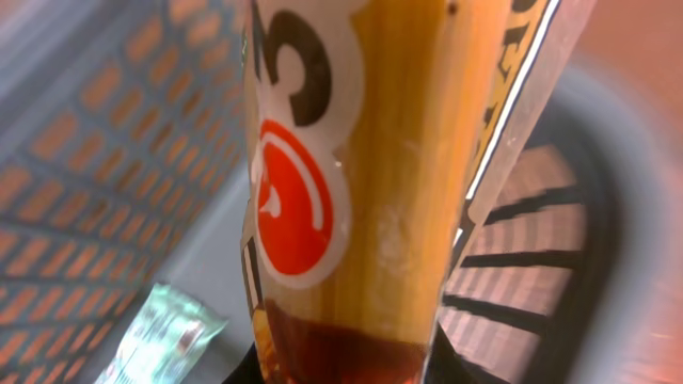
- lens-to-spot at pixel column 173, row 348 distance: 33.0 centimeters
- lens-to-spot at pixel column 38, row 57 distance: 16.8 centimeters
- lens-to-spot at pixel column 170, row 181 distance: 30.5 centimeters
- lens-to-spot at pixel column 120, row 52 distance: 19.8 centimeters
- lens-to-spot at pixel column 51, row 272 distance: 24.9 centimeters
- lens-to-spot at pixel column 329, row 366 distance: 5.7 centimeters
